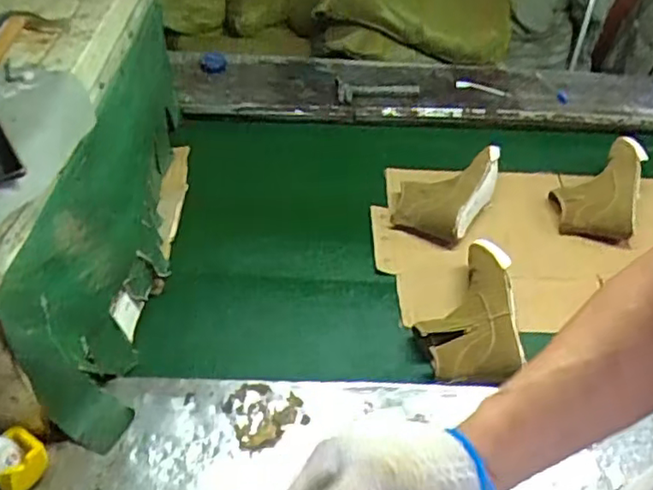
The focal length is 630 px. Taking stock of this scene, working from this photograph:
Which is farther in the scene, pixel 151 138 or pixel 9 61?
pixel 151 138

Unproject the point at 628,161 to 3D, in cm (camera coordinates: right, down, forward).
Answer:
(60.2, -16.6, 128.2)

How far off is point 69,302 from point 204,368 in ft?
0.910

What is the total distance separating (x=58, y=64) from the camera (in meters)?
0.925

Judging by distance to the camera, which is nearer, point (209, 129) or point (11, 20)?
point (11, 20)

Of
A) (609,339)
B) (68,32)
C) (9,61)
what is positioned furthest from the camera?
(68,32)

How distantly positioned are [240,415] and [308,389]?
105 millimetres

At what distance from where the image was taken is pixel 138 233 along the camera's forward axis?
104.1cm

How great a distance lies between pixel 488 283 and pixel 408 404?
27.2cm

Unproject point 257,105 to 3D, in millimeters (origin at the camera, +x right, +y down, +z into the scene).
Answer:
(-160, -321, 1457)

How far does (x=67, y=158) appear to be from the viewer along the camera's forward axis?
2.839ft

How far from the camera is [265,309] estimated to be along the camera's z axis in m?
1.111

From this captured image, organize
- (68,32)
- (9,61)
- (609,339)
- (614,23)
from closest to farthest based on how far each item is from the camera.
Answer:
(609,339) < (9,61) < (68,32) < (614,23)

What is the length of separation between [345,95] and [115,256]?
2.324 ft

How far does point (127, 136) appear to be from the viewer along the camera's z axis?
1.050 m

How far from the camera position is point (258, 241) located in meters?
1.201

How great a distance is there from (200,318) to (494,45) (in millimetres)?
1887

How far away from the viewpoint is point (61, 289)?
827mm

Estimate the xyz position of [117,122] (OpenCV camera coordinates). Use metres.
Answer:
(-0.335, -0.196, 1.007)

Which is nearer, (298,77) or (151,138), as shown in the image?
(151,138)

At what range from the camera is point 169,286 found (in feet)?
3.598

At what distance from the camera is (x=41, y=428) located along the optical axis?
0.826 meters

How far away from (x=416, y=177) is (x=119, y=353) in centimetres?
68.0
